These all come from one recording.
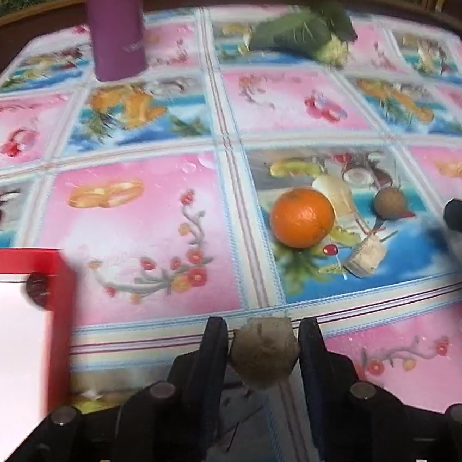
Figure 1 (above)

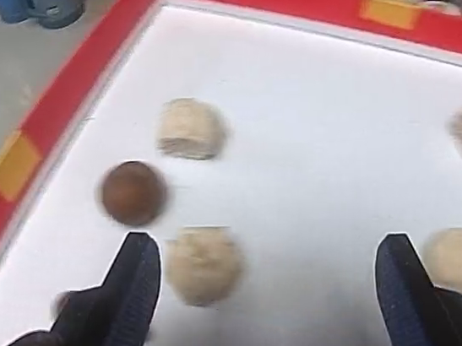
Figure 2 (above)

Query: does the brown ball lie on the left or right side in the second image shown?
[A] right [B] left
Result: [B] left
